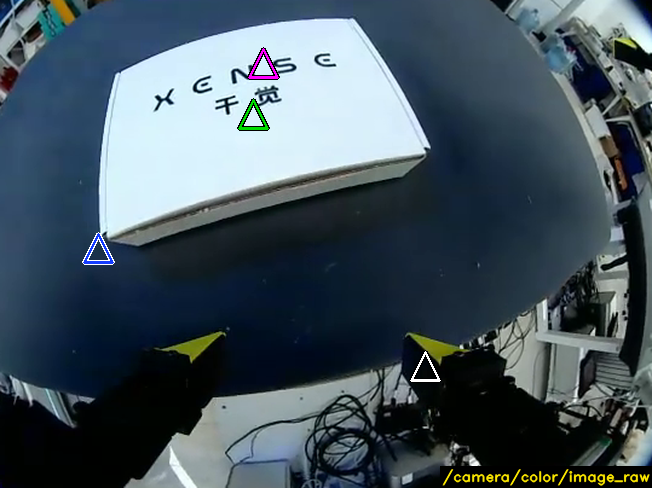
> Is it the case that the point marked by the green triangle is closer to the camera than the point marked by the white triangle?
no
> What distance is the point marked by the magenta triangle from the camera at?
about 0.128 m
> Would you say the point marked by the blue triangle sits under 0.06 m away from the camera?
no
